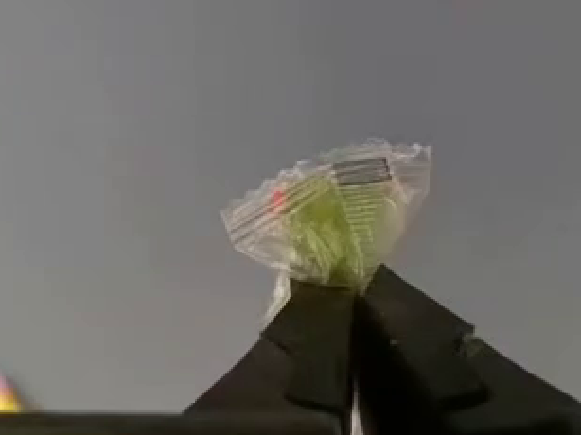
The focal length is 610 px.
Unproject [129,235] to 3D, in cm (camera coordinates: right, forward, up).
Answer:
(-3.4, 12.9, -0.4)

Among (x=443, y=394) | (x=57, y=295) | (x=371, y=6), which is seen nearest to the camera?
(x=443, y=394)

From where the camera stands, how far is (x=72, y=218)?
0.423 feet

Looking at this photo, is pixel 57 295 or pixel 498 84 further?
pixel 57 295

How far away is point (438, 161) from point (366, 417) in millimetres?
52

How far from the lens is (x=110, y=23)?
0.117 metres

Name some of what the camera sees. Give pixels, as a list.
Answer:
- small green candy [332,212]

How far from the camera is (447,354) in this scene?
0.230 feet

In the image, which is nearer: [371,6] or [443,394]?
[443,394]

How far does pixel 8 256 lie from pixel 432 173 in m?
0.092

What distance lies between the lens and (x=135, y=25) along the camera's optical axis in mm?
117

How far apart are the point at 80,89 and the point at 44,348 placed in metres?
0.059

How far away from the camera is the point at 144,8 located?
0.116 meters

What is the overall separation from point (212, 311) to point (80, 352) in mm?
33

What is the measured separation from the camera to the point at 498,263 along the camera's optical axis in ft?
0.404

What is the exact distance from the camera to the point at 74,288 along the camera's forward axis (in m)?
0.134

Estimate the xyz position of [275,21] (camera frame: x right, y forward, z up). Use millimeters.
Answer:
(-3, 113, 37)

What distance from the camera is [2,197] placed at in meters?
0.130
